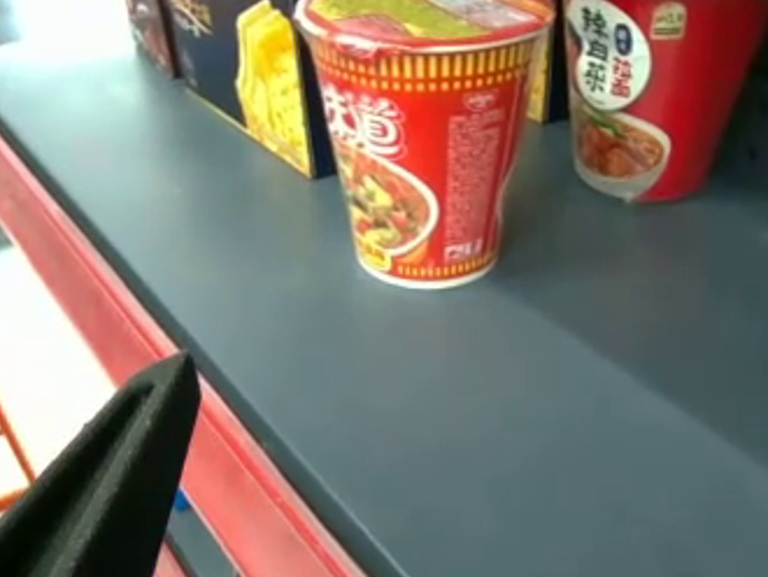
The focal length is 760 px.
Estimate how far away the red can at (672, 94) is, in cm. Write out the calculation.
Actual size ~ 8.0 cm
Edges: (571, 94), (736, 94)
Size in the image = 736 - 571 = 165 px
Distance = focal length * actual size / size in the image = 760 * 8.0 / 165 = 36.8 cm
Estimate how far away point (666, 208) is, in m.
0.39
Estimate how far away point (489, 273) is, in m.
0.35
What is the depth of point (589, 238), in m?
0.37
